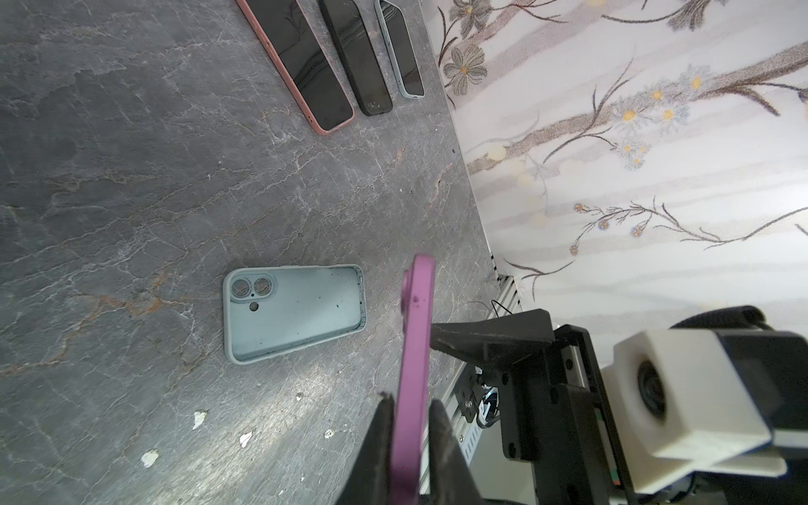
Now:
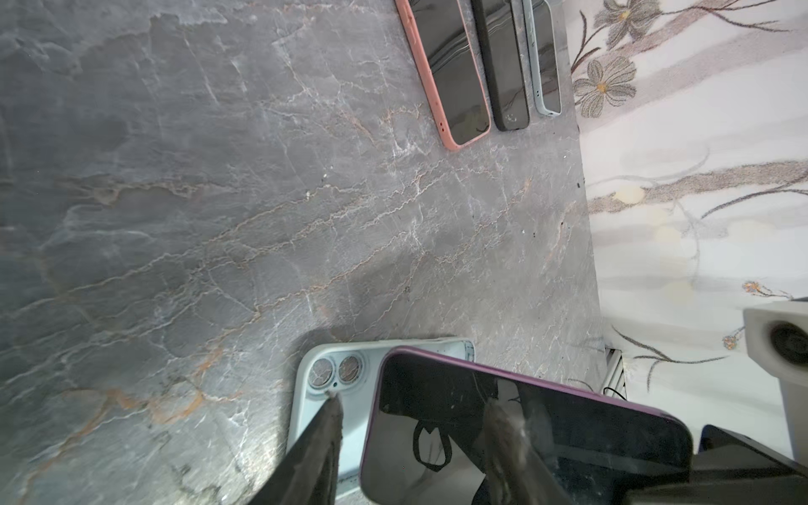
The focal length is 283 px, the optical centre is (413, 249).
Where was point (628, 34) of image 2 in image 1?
[474, 26]
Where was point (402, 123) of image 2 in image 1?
[276, 120]
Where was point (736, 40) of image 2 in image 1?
[540, 29]
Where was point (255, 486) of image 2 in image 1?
[206, 353]
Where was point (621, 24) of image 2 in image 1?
[468, 17]
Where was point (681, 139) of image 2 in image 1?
[521, 106]
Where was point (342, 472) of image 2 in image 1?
[267, 348]
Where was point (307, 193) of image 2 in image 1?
[208, 175]
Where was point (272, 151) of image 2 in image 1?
[176, 150]
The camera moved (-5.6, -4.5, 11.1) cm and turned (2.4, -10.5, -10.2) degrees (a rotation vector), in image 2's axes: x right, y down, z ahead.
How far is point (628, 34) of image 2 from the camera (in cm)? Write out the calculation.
Same point in image 1: (474, 26)
Lens distortion: small, but non-square pixels can throw off triangulation
Estimated depth ≈ 51.8 cm
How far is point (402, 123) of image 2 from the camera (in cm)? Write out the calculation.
Same point in image 1: (276, 120)
Lens distortion: small, but non-square pixels can throw off triangulation
Estimated depth ≈ 21.2 cm
